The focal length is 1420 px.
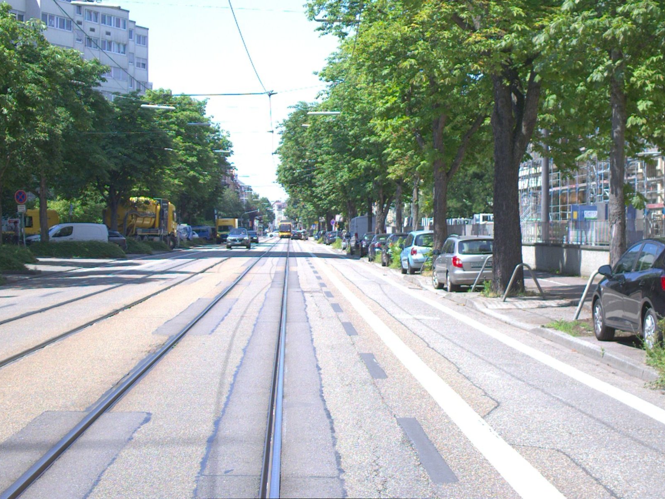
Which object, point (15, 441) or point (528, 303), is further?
point (528, 303)

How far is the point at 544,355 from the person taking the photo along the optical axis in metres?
18.1

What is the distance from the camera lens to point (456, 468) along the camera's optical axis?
8976mm

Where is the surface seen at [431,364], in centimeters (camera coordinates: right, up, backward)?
(112, -129, -1617)

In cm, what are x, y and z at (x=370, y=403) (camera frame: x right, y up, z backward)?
(33, -133, -1233)

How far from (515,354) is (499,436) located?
7.43 m

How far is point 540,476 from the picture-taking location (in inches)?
347

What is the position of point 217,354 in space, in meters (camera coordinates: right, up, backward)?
(-1.37, -1.25, -17.03)

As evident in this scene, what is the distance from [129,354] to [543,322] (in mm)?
10115

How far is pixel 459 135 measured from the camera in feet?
154

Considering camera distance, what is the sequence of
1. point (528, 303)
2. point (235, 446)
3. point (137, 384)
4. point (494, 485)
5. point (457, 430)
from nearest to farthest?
point (494, 485), point (235, 446), point (457, 430), point (137, 384), point (528, 303)

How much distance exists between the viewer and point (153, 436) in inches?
405

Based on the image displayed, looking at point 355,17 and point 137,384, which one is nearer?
point 137,384

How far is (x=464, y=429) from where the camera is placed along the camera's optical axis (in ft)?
35.4

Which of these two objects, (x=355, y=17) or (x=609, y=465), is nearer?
(x=609, y=465)

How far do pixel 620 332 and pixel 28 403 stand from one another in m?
9.85

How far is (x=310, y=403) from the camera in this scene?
40.4 ft

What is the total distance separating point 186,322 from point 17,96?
19.8 meters

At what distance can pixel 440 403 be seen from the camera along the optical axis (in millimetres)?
12393

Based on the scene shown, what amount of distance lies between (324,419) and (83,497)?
3.61m

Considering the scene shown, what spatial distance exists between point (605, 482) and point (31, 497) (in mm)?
3462

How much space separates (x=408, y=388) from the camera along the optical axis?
13478 millimetres

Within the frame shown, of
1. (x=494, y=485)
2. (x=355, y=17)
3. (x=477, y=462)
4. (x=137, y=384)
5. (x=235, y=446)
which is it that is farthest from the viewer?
(x=355, y=17)
